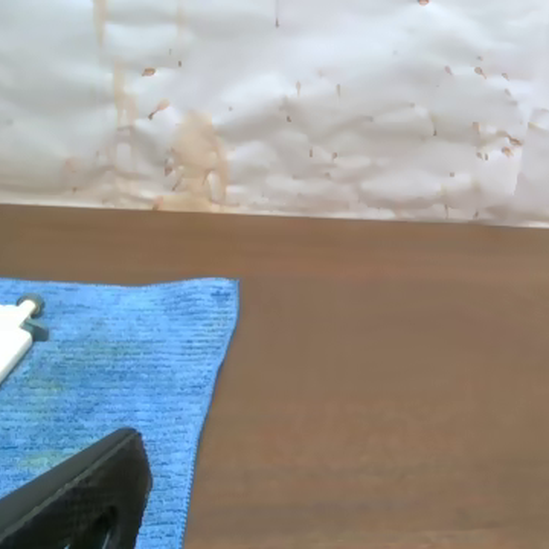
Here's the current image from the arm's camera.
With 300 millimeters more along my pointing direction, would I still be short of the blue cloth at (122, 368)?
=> No
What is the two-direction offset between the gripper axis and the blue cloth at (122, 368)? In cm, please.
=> The gripper should go 17.5 centimeters to the left and 14.2 centimeters down.
